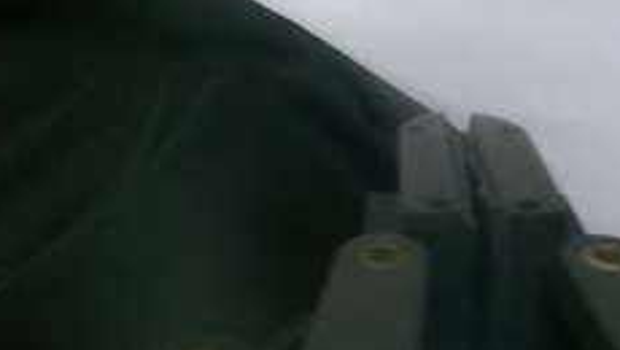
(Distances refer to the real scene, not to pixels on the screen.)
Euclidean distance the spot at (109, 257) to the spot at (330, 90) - 6 cm
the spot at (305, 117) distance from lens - 13 cm
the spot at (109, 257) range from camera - 13 cm
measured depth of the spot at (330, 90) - 13 cm
